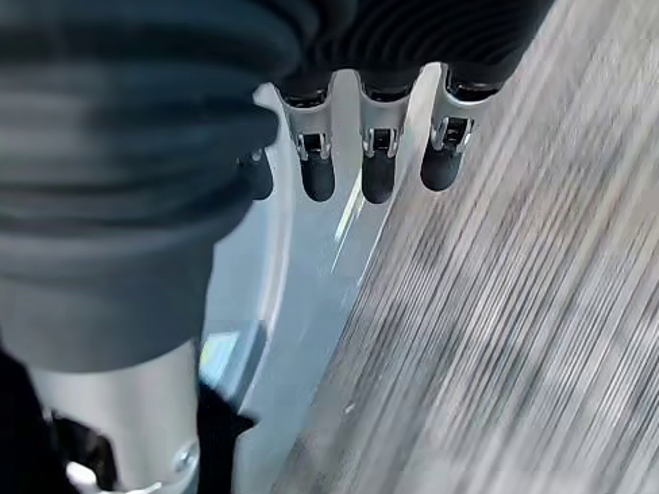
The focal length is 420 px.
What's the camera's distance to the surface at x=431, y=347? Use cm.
47.8 cm from the camera.
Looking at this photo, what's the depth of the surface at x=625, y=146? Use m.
Somewhere near 0.438 m.
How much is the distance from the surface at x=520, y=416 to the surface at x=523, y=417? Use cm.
0.3 cm or so.
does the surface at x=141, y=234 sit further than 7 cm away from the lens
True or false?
false
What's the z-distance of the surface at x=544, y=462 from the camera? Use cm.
I'd say 41.8 cm.
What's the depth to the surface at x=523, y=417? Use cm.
It's roughly 43.1 cm from the lens.
